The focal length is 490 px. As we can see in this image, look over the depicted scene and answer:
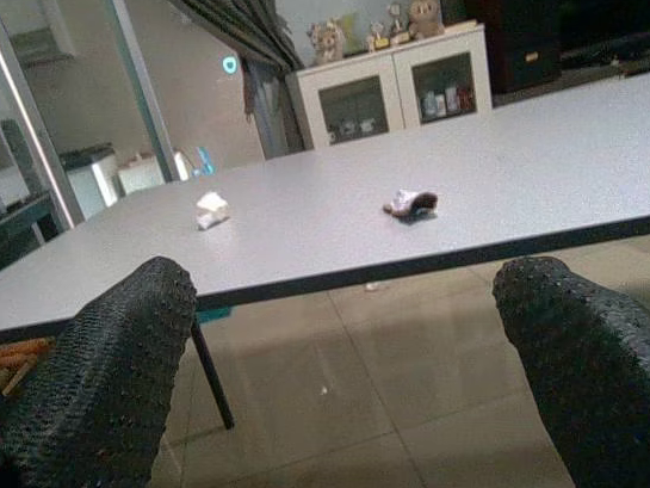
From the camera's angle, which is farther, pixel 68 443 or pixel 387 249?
pixel 387 249

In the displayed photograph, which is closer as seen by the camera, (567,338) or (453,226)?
(567,338)

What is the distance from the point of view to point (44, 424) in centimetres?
5.6

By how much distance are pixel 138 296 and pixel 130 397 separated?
0.054ft

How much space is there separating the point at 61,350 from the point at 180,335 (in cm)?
3.0

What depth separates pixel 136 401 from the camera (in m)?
0.072

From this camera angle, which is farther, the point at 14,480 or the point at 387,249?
the point at 387,249

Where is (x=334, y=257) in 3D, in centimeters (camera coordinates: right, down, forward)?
(0.9, 1.3, 45.9)

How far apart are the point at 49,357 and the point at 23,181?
1634 millimetres

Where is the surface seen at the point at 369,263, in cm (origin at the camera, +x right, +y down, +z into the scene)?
(3.8, 1.7, 42.9)

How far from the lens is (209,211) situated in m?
0.667

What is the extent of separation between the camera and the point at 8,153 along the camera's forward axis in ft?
4.567

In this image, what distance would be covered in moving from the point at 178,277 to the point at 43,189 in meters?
1.770

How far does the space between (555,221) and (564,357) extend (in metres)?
0.375

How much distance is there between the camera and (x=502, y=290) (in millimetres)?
105

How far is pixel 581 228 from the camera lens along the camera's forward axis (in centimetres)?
39.5

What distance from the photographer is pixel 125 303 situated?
7.6 centimetres

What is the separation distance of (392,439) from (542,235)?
849 millimetres

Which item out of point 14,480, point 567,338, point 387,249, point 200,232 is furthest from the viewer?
point 200,232

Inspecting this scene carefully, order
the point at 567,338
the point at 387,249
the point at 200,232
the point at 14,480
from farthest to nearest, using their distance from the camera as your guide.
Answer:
the point at 200,232 → the point at 387,249 → the point at 567,338 → the point at 14,480

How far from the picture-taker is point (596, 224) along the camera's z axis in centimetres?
39.4

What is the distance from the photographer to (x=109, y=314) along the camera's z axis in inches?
2.87

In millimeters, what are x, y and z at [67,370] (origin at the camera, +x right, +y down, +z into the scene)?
(-34, 17, 63)
